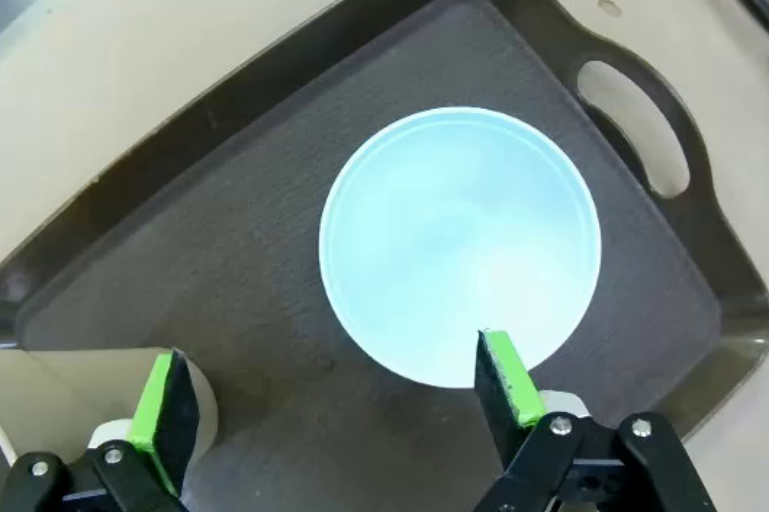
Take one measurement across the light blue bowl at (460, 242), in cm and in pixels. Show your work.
Real size ≈ 11.4 cm
Opposite edges: (326, 287), (594, 202)
Apparent size = √((594 - 326)² + (287 - 202)²) = 281 px
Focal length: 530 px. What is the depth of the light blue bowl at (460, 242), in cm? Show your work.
Distance from the camera = focal length × real size / apparent size = 530 × 11.4 / 281 = 21.5 cm
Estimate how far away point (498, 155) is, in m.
0.212
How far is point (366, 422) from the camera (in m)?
0.244
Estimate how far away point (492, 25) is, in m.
0.281
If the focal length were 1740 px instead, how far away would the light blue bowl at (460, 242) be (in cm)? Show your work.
Distance from the camera = focal length × real size / apparent size = 1740 × 11.4 / 281 = 70.6 cm
